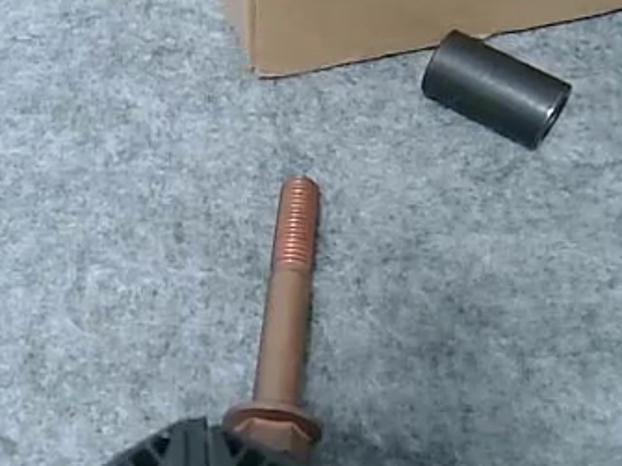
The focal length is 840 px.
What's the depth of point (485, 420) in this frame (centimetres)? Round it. 19 cm from the camera.
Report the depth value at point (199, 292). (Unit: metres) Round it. Looks like 0.20 m.
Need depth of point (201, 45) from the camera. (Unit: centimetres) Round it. Point (201, 45) sits about 24 cm away.
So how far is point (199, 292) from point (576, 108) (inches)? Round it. It comes to 5 in.
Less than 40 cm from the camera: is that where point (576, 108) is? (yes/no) yes
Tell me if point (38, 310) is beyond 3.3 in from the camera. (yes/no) yes
